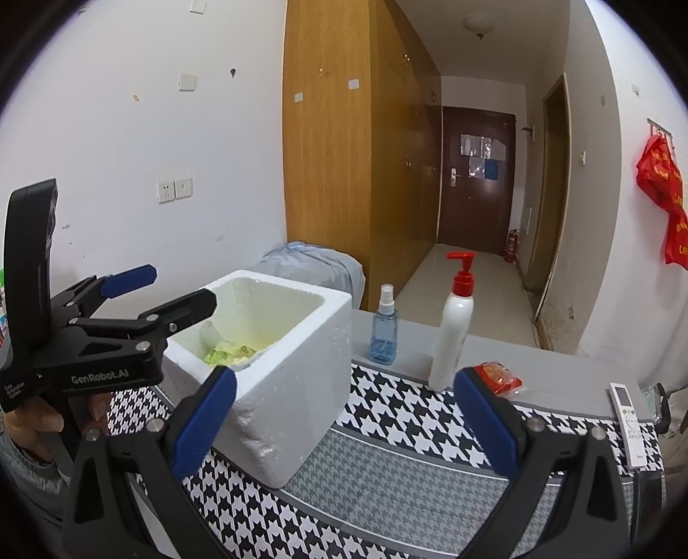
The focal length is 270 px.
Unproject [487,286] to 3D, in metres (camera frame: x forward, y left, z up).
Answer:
(2.387, -1.446, 0.066)

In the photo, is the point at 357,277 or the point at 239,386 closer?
the point at 239,386

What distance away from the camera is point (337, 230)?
4.941 ft

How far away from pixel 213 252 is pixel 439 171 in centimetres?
313.5

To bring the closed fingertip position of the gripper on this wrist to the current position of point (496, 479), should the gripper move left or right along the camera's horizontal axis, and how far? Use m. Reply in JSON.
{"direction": "right", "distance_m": 0.174}

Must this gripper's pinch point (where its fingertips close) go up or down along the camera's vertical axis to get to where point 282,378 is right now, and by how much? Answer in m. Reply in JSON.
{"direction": "down", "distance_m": 0.027}

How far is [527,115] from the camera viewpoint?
7.157 feet

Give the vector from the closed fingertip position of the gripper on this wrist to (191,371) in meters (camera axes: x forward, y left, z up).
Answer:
(0.036, 0.114, -0.022)

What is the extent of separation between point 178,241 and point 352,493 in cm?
118.3

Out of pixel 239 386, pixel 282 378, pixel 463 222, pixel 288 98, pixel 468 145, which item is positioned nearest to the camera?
pixel 239 386

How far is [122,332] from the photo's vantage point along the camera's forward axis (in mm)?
95

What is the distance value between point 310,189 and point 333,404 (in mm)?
1410

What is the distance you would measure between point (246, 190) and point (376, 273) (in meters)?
0.918

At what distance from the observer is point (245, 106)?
1.076 m

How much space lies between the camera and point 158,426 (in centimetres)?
6.0

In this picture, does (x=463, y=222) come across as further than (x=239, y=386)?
Yes

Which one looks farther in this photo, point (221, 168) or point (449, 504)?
point (221, 168)

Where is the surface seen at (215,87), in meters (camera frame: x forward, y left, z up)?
(0.873, 0.631, 1.005)

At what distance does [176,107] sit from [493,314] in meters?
2.478

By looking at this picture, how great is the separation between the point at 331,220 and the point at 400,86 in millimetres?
1104

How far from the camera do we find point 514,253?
297.3cm

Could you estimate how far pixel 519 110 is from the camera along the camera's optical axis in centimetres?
227.5

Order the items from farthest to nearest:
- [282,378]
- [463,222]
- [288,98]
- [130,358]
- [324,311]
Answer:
1. [463,222]
2. [288,98]
3. [324,311]
4. [282,378]
5. [130,358]

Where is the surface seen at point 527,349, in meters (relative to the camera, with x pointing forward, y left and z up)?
(0.409, -0.351, -0.109)

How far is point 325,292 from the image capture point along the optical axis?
28.3cm

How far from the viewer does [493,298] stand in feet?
7.094

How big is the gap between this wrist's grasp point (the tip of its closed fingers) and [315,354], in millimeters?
101
